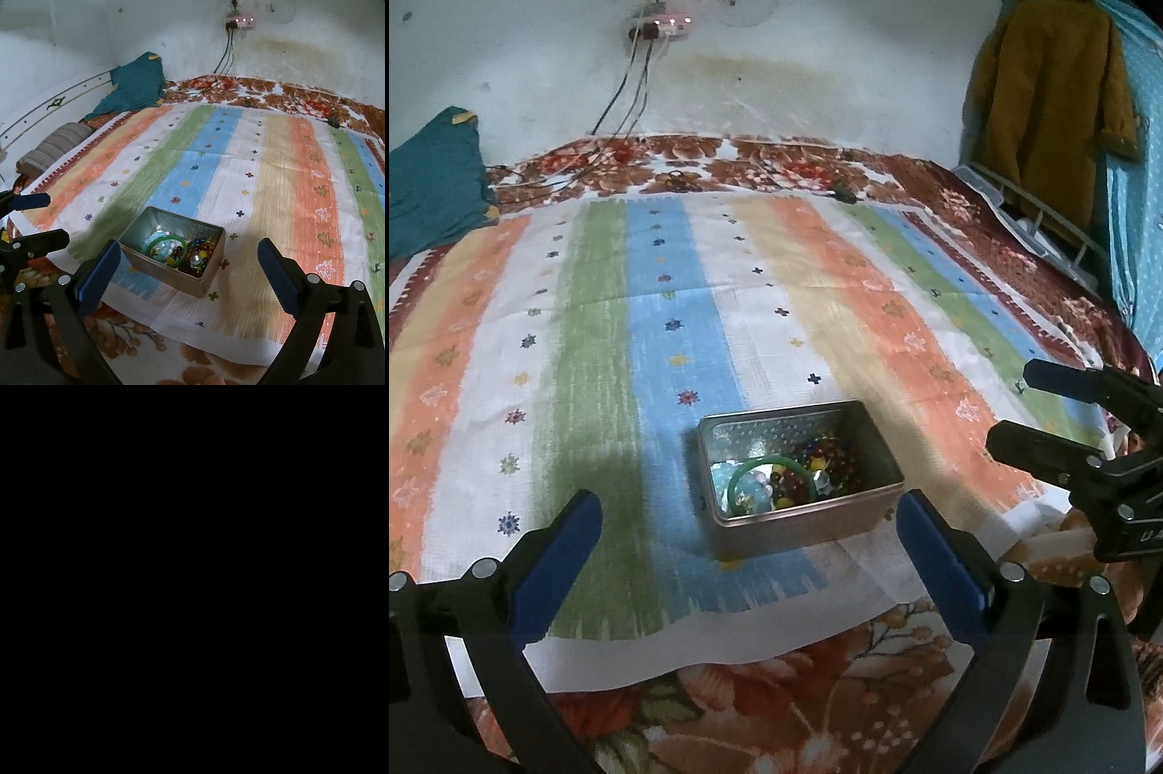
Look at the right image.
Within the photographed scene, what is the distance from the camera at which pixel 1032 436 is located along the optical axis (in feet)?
0.384

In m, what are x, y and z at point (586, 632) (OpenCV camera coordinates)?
(-0.124, 0.165, 0.179)

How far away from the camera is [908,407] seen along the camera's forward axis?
0.408 meters

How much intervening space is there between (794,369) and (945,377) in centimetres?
21.4

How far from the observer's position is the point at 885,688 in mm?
149

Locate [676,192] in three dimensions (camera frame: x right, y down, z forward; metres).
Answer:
(-0.223, -0.452, 0.740)

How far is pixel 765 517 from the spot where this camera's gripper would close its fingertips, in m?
0.103

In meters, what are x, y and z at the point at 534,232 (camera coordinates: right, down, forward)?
(-0.456, -0.302, 0.545)

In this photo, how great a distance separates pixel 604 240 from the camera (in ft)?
1.813

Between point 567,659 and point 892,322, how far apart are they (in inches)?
21.38

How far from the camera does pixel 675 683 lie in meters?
0.144

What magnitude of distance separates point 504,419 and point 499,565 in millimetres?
318

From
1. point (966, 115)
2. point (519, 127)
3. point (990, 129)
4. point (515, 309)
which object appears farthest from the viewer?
point (966, 115)

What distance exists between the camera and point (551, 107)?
655 mm

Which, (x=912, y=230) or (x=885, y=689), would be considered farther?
(x=912, y=230)

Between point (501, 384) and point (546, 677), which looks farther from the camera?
point (501, 384)

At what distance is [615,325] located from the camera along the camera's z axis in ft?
1.364

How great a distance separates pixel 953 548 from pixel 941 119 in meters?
1.524

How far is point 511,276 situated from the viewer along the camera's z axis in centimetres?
44.8

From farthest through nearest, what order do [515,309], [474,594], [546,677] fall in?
[515,309] → [546,677] → [474,594]

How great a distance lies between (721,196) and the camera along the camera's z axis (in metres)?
0.753

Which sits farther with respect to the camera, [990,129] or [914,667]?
[990,129]

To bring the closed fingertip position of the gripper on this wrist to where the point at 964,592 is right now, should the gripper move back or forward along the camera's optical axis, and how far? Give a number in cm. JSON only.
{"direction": "back", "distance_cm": 6.4}

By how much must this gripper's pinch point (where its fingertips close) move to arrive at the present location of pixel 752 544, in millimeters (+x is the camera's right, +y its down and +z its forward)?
(-5, 74, 113)

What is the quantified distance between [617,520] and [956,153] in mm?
1612

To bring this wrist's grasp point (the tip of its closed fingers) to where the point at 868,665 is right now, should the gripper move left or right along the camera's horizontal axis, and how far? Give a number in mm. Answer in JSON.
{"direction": "right", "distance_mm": 67}

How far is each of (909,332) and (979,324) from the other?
0.184 m
